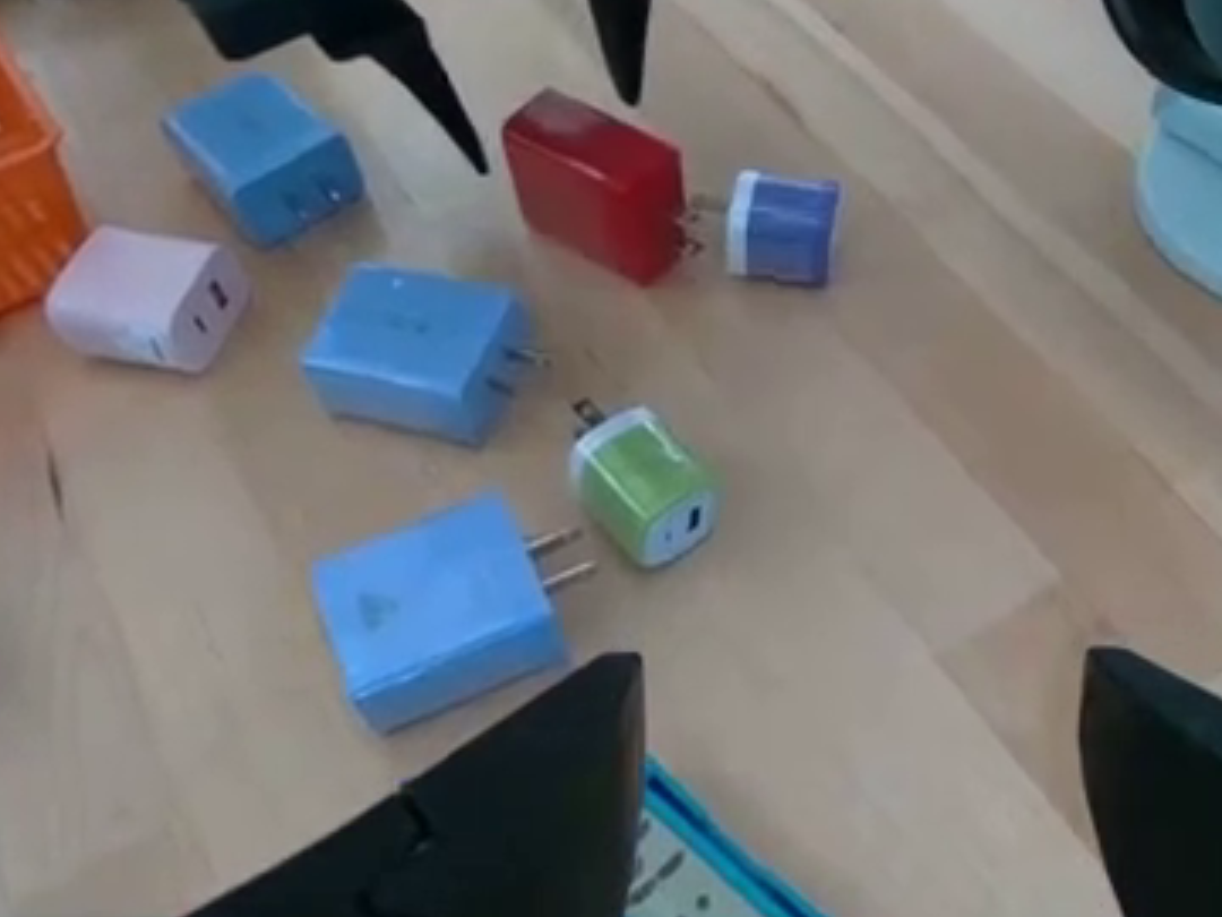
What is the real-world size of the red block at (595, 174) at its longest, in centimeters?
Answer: I'd guess 6.6 centimeters.
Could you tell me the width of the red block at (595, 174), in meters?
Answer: Maybe 0.045 meters.
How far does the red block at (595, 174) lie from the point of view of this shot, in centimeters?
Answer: The red block at (595, 174) sits about 36.0 centimeters away.
